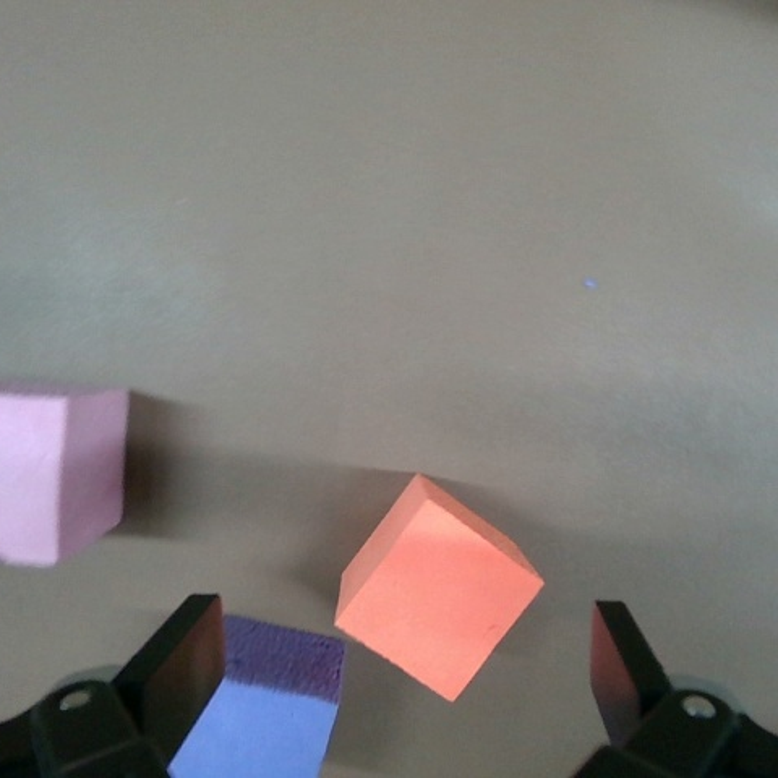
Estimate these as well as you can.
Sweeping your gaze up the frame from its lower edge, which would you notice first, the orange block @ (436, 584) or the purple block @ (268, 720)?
The purple block.

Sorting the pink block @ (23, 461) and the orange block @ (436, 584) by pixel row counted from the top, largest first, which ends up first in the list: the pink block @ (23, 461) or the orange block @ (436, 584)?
The orange block.

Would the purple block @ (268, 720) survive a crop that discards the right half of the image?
Yes.

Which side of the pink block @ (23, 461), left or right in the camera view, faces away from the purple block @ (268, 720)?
Left.

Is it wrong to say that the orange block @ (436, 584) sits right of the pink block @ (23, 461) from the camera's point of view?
No.

